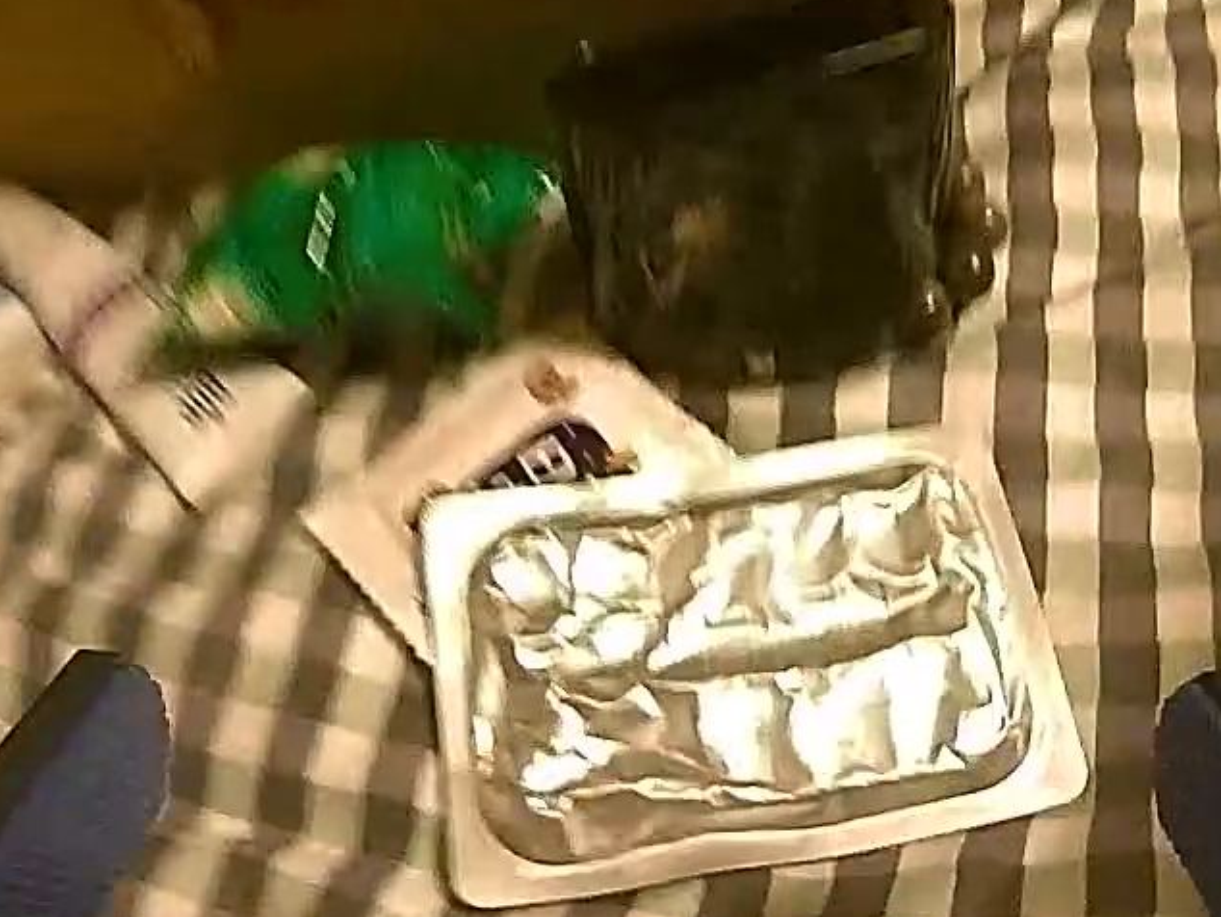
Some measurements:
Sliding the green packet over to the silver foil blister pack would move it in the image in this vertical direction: down.
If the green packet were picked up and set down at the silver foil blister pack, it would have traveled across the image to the right.
